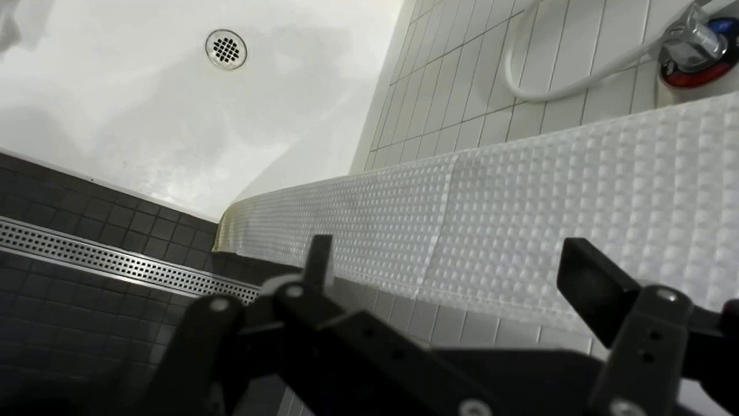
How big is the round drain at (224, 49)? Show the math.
Physical size ~ 11.5 cm
Edges: (205, 49), (246, 49)
Size in pixels = 246 - 205 = 41 px
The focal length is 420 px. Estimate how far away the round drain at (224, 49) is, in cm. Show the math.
Depth = focal length * physical size / size in pixels = 420 * 11.5 / 41 = 117.8 cm
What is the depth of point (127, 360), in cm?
107.8
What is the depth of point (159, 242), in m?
1.124
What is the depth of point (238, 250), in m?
0.901
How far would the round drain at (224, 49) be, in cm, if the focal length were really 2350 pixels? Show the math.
Depth = focal length * physical size / size in pixels = 2350 * 11.5 / 41 = 659.1 cm
